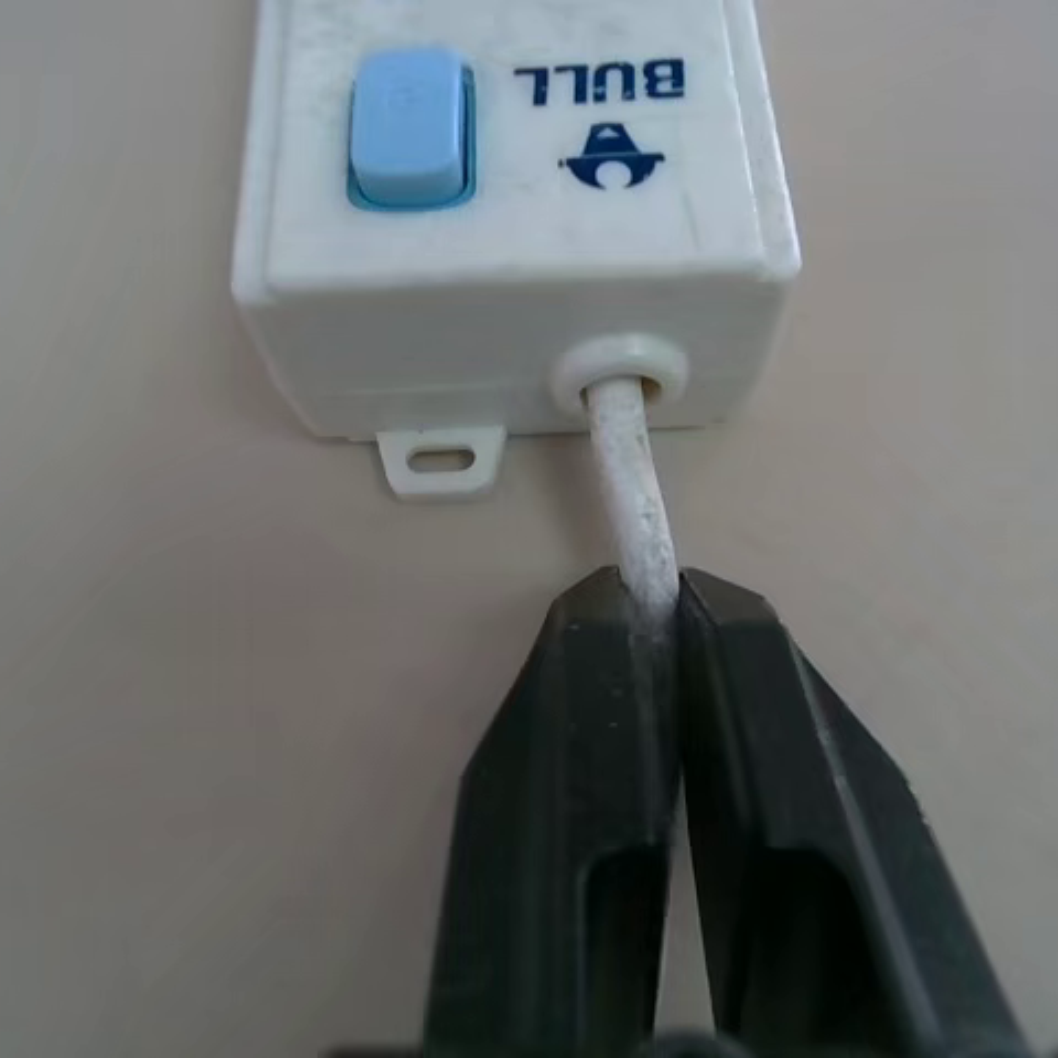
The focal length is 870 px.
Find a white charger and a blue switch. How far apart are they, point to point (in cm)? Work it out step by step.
White charger: at (512, 203), depth: about 9.5 cm
Blue switch: at (411, 126), depth: about 9.4 cm
Offset across the image: about 1.4 cm
Depth offset = 9.5 - 9.4 = 0.1 cm
Straight-line distance = sqrt(offset across the image^2 + depth offset^2) = sqrt(1.4^2 + 0.1^2) = 1.4 cm
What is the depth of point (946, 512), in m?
0.111
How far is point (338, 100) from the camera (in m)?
0.100
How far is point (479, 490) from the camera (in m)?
0.113
